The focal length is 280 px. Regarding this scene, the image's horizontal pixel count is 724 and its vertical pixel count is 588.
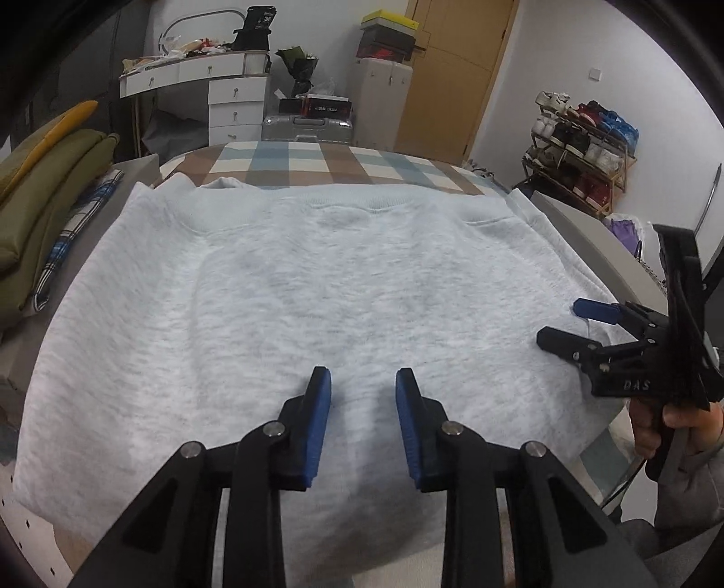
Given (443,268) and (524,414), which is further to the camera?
(443,268)

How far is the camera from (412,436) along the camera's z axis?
0.082 metres

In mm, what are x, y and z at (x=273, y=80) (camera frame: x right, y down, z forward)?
(-558, -1443, 1261)

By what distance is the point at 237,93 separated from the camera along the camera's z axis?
103.5cm

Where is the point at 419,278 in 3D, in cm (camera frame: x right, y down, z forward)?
(3.7, -1.9, 17.5)

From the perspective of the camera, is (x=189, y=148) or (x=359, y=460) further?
(x=189, y=148)

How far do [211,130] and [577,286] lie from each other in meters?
1.706

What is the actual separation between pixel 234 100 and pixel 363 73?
697 millimetres

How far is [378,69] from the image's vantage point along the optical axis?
42.32 inches

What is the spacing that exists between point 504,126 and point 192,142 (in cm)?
221.2

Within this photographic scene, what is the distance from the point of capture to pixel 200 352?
12.4cm

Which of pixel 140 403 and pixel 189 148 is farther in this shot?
pixel 189 148

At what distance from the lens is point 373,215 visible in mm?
213

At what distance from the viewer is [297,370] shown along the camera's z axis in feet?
0.407

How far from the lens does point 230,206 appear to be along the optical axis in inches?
7.66

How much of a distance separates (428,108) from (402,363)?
7.442 feet

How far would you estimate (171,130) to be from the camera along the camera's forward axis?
45.64 inches
